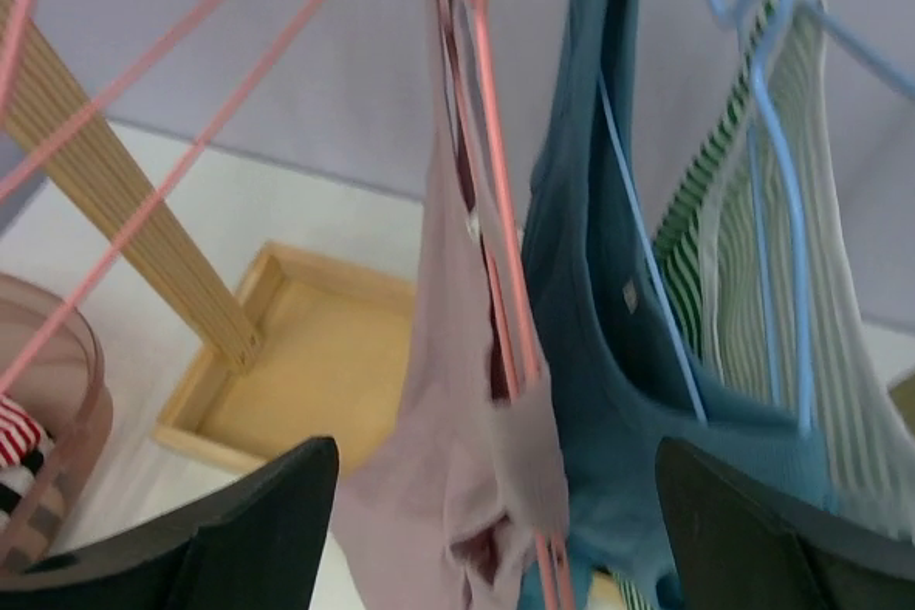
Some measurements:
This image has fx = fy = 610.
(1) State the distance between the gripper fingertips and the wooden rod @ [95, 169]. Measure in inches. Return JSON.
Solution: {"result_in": 14.5}
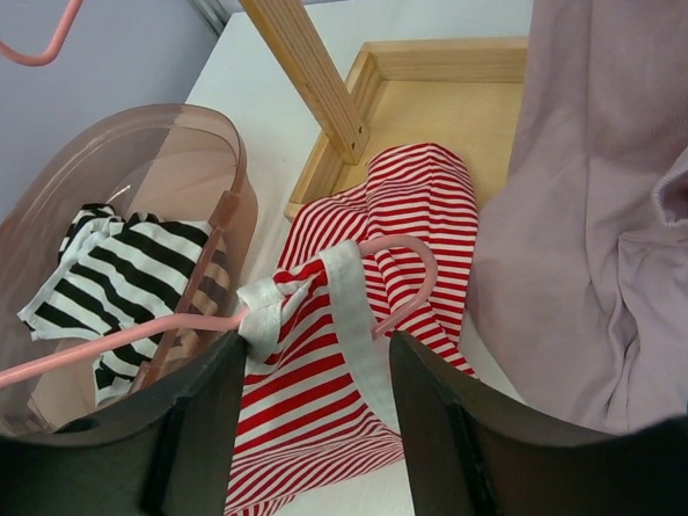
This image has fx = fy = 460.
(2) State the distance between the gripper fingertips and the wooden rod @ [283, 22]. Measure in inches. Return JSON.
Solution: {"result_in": 13.0}
